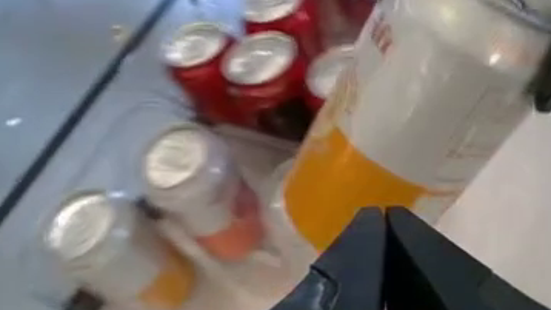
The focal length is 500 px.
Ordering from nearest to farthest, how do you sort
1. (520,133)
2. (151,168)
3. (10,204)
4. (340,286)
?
(340,286), (151,168), (520,133), (10,204)

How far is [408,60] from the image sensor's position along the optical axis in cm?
15.1

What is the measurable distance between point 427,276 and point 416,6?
0.333 feet

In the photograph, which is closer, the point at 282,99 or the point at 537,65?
the point at 537,65

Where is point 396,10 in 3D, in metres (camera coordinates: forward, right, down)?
(0.154, 0.038, -0.046)

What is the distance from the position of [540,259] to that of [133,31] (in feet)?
6.898

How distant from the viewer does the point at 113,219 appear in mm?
345

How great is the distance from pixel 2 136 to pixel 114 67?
0.510 meters

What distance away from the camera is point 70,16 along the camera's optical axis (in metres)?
2.408

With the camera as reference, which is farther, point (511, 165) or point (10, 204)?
point (10, 204)

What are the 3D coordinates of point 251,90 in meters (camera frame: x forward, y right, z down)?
(0.377, -0.017, -0.049)

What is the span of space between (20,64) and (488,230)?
93.35 inches

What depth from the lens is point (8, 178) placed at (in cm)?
191.5

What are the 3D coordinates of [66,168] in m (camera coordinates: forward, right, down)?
(1.854, -0.739, 0.048)

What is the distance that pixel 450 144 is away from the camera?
0.157 m

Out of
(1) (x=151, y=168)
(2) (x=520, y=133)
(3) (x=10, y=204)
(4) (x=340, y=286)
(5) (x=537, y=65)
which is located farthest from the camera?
(3) (x=10, y=204)

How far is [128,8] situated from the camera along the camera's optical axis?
231.3 centimetres

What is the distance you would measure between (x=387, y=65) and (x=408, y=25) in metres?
0.015

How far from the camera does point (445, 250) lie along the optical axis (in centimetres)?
7.9

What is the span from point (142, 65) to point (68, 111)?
13.23 inches

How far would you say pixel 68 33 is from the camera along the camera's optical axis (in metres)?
2.338

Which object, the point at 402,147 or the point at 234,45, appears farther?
the point at 234,45

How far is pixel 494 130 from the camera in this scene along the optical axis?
0.515 feet
